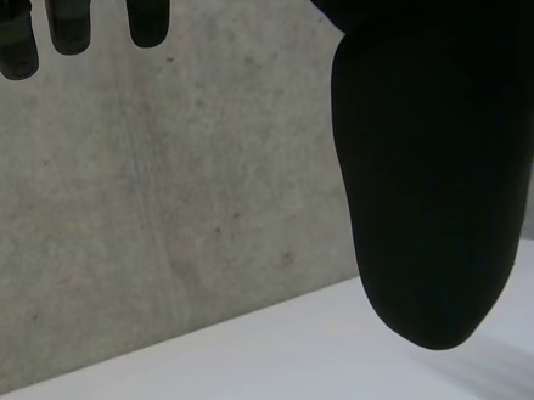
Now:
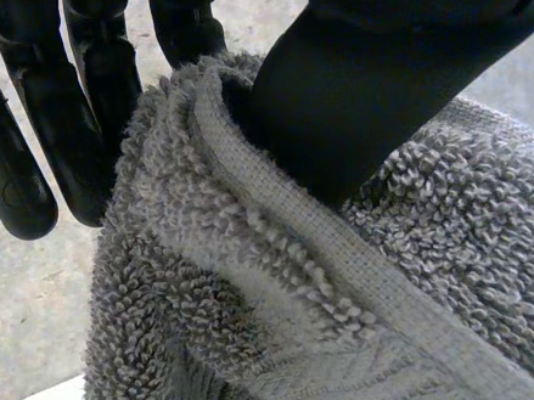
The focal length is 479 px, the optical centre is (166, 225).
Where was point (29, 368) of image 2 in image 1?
[38, 359]
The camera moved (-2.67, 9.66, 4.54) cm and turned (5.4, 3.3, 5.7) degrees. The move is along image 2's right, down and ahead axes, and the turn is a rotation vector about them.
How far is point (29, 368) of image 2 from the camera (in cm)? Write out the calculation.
Match in image 1: (38, 359)
Lens distortion: small
Corrected for the turn = (38, 359) rotated by (-5.4, -3.3, -5.7) degrees = (20, 426)
Disparity in y = 426 - 368 = 58 px
Pixels from centre = 426 - 225 = 201 px
Depth = (focal length × move down - pixels from centre × move ahead) / disparity = (479 × 9.66 - 201 × 4.54) / 58 = (4627.14 - 912.54) / 58 = 3714.6 / 58 = 64.0 cm
